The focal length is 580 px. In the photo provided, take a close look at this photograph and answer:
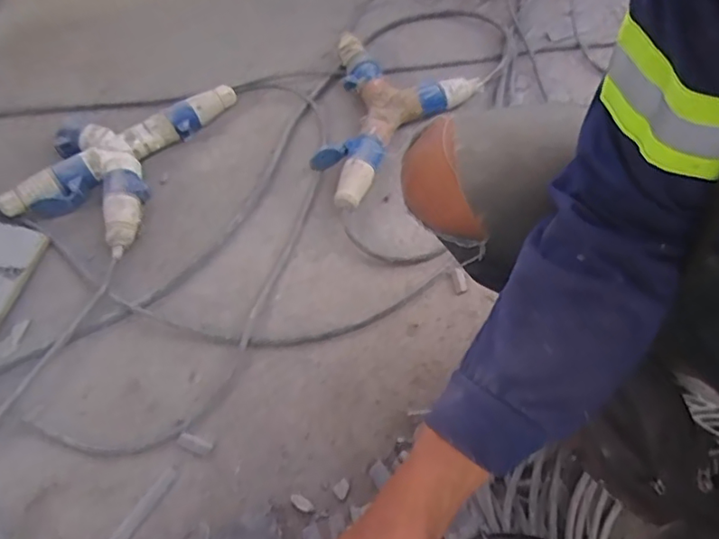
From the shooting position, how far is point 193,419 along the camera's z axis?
0.732m

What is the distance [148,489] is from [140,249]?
33.0cm

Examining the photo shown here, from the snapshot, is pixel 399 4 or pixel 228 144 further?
pixel 399 4

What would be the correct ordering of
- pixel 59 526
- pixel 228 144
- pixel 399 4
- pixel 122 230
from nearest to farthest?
pixel 59 526, pixel 122 230, pixel 228 144, pixel 399 4

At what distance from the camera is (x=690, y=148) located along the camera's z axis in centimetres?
29.3

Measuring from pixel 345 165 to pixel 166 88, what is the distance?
15.70 inches

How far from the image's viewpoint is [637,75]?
0.308m

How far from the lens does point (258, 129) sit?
38.97 inches

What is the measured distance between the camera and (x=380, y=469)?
2.303ft

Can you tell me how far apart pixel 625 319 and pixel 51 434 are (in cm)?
68.3

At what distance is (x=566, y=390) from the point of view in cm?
34.6

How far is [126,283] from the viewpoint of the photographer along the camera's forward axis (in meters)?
0.818

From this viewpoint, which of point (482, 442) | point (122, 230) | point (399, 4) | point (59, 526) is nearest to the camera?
point (482, 442)

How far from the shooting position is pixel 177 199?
2.966 ft

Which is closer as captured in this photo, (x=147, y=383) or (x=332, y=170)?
(x=147, y=383)

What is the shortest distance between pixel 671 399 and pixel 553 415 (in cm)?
13.8

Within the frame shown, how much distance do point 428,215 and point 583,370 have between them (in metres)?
0.202

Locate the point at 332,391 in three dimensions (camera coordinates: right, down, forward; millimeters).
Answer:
(-32, 155, 746)

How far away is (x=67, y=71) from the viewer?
3.785ft

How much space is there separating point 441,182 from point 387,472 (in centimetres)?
38.3

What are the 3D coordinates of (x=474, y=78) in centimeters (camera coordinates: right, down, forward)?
(20.0, -33.1, 97.8)

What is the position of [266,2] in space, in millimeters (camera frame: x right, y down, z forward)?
(-196, -574, 1248)

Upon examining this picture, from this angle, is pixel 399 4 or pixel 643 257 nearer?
pixel 643 257
